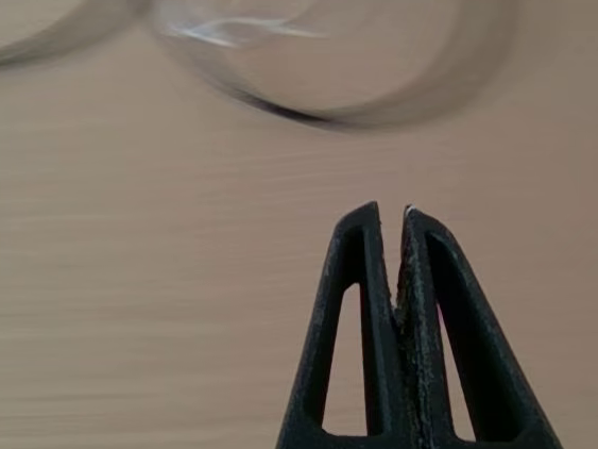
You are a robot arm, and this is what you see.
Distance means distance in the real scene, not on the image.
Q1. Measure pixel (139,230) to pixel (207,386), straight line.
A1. 0.097 meters.

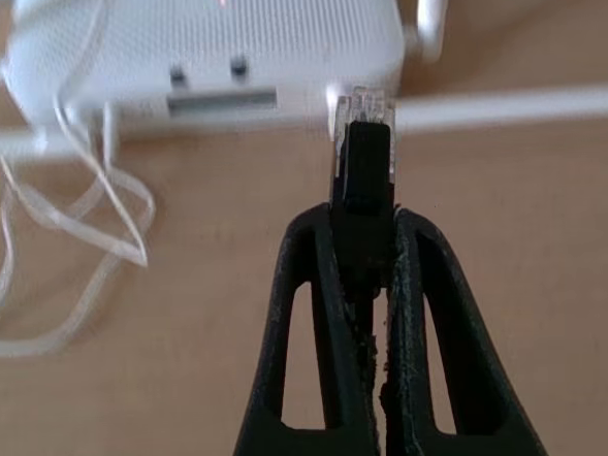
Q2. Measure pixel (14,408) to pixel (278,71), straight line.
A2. 0.203 meters.

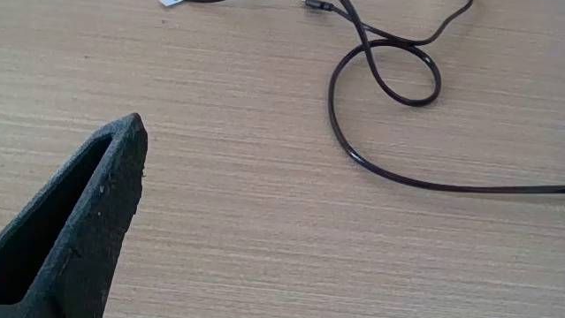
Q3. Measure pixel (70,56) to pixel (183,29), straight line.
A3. 0.078 meters.

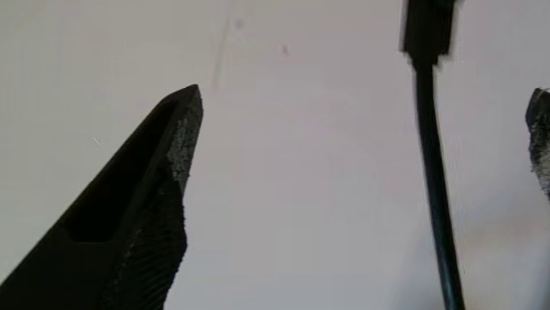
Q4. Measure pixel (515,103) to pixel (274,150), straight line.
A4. 0.260 meters.

